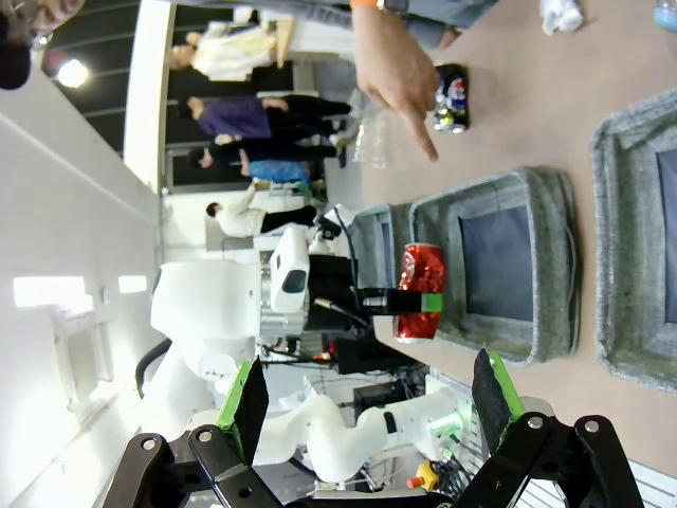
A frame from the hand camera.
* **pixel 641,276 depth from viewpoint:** 0.3 meters
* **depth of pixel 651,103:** 0.2 meters
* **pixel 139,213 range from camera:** 4.6 meters
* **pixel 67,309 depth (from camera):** 2.3 meters
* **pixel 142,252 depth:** 4.6 meters
